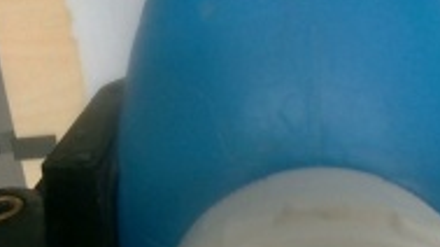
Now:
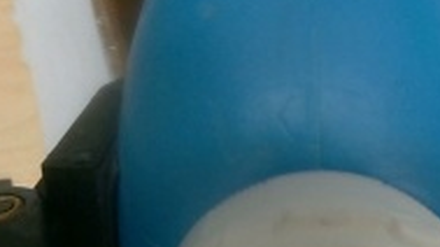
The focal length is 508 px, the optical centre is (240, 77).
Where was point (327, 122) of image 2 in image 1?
moved
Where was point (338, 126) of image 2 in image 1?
moved
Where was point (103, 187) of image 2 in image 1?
on the gripper
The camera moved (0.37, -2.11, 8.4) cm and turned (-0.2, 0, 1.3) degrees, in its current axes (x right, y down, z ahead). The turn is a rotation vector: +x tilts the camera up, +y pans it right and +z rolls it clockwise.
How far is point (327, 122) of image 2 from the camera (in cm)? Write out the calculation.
Match in image 1: it moved, so can't triangulate
Depth ≈ 6.7 cm
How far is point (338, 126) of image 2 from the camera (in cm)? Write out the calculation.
Match in image 1: it moved, so can't triangulate
Depth ≈ 6.7 cm
